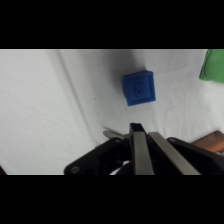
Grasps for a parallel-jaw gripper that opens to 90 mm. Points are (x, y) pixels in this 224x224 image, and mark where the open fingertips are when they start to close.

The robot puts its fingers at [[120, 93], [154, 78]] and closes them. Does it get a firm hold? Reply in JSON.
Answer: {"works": true}

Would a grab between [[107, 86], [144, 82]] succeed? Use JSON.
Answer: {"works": false, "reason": "finger_hits_object"}

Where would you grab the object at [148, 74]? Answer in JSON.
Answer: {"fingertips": [[118, 91], [155, 83]]}

